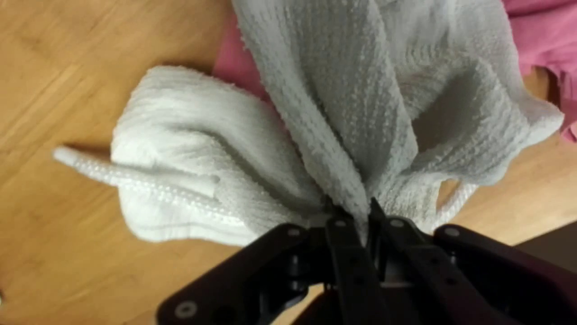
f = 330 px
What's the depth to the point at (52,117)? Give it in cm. 23.5 cm.
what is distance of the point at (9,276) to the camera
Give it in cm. 34.8 cm.
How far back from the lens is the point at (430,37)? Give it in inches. 7.5 in.
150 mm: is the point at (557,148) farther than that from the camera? Yes.
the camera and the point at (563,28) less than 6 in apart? No.
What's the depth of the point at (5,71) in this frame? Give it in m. 0.213 m.
